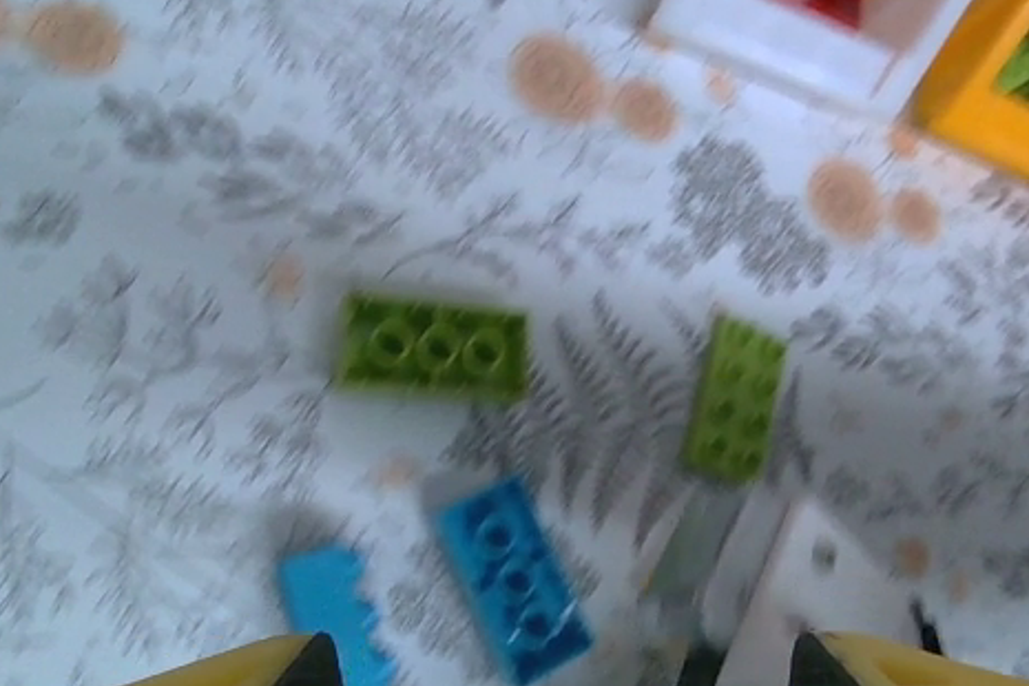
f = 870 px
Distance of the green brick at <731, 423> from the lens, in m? About 0.339 meters.
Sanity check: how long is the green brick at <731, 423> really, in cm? I'd guess 6.4 centimeters.
